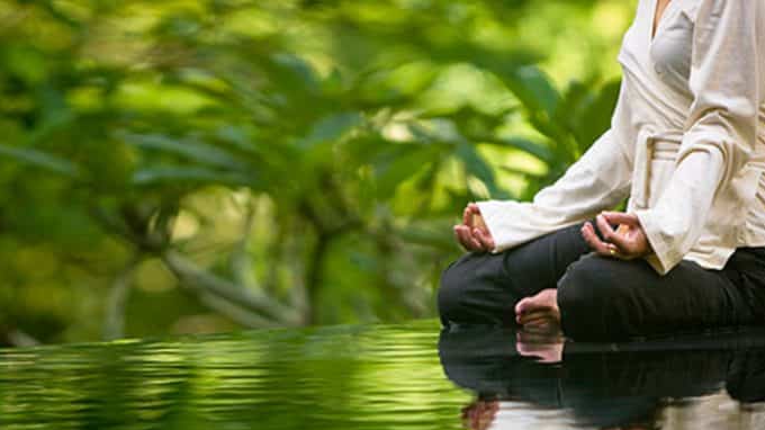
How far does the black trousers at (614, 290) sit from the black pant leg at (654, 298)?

0.08 m.

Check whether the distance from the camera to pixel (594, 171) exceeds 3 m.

Yes.

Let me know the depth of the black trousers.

4.19 m.

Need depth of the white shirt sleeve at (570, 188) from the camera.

4.69 m.

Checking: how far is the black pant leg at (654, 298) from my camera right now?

4.23 m.

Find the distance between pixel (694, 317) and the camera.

4.33 m.

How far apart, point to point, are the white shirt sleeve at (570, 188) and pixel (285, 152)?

1.47 m.

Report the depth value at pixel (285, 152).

6.05 m.

